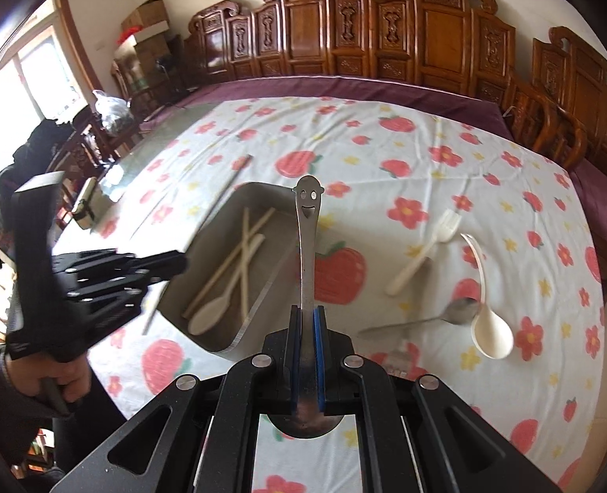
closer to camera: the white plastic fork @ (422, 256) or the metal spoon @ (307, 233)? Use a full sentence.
Of the white plastic fork @ (422, 256) and the metal spoon @ (307, 233), nearest the camera position is the metal spoon.
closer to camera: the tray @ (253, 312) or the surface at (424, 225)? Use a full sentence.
Of the tray @ (253, 312) and the surface at (424, 225), nearest the camera position is the tray @ (253, 312).
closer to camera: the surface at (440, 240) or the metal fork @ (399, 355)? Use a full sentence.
Of the surface at (440, 240) and the metal fork @ (399, 355), nearest the camera position is the metal fork @ (399, 355).
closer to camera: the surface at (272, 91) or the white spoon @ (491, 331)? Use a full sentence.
Of the surface at (272, 91) and the white spoon @ (491, 331), nearest the camera position is the white spoon @ (491, 331).
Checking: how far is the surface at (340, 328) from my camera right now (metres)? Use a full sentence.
The range from the camera to the surface at (340, 328) is 0.243 metres.
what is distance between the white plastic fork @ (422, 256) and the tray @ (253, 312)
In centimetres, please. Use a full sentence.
Going straight from the white plastic fork @ (422, 256) to the tray @ (253, 312) covers 20.6 centimetres.
